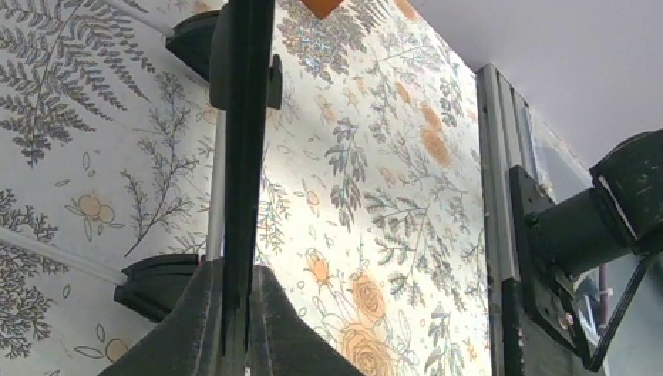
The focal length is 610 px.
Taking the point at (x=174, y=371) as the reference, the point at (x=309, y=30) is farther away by 410 millimetres.
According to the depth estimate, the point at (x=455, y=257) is 469 millimetres from the camera.
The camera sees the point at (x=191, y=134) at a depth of 318 millimetres.
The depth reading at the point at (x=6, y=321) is 194 millimetres.
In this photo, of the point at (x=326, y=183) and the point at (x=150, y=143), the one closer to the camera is the point at (x=150, y=143).
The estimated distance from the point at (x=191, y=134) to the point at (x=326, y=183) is 105 millimetres.
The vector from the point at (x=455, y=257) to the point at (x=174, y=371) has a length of 405 millimetres.
